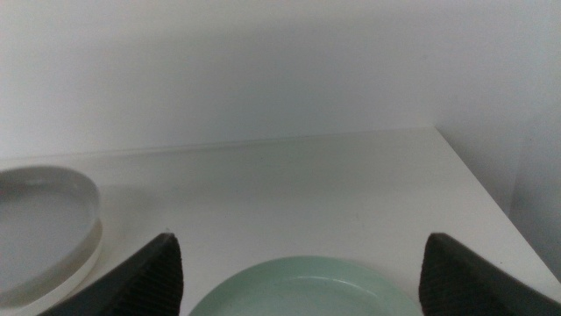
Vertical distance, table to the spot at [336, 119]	3 centimetres.
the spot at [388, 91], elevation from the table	7 centimetres.
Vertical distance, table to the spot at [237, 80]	11 centimetres.
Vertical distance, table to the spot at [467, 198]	0 centimetres.
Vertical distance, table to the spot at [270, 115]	4 centimetres.
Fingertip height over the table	18 centimetres.
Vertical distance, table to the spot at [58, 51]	17 centimetres.
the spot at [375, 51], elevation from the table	13 centimetres.
